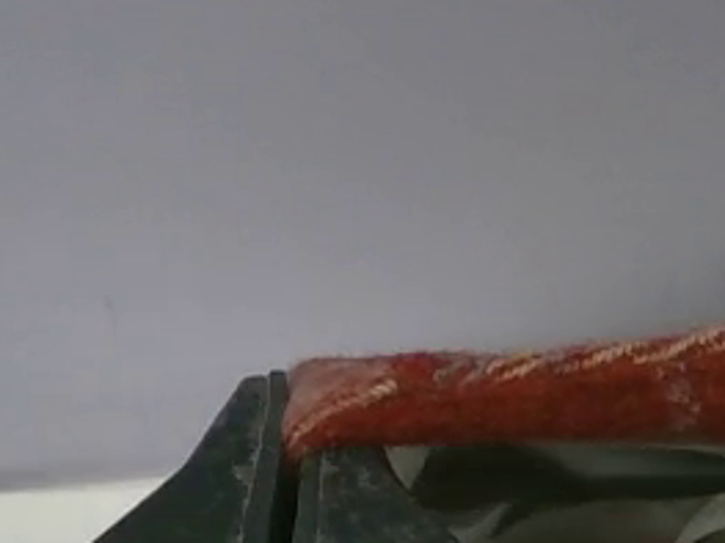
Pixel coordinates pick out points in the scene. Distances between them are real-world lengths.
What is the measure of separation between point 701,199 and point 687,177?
17mm

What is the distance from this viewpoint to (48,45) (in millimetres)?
363

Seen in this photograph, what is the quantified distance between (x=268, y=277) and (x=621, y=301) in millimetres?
169

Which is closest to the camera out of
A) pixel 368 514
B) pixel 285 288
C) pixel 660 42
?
pixel 368 514

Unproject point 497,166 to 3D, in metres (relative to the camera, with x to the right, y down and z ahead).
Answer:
(0.053, -0.042, 0.429)

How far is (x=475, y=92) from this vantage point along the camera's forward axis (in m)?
0.393

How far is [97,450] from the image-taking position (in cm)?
58.3

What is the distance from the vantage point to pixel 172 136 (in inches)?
15.81

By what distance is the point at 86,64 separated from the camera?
14.60 inches

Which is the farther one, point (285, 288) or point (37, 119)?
point (285, 288)

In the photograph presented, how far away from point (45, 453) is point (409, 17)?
343mm

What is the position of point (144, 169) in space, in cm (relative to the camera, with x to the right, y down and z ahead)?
(-8.5, -4.0, 41.6)

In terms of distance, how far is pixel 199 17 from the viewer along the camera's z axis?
14.07 inches

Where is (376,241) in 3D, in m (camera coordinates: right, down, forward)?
(0.005, -0.014, 0.462)

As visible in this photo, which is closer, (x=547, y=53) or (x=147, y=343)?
(x=547, y=53)

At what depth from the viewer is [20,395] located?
537 millimetres

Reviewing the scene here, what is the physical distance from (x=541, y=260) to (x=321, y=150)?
12.4 centimetres

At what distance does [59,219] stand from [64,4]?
0.111m

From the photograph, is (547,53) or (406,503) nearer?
(406,503)

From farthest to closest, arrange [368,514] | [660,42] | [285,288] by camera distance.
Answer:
[285,288] → [660,42] → [368,514]

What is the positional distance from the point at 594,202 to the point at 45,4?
231mm

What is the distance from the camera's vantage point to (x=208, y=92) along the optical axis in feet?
1.266

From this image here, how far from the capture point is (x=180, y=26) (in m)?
0.360
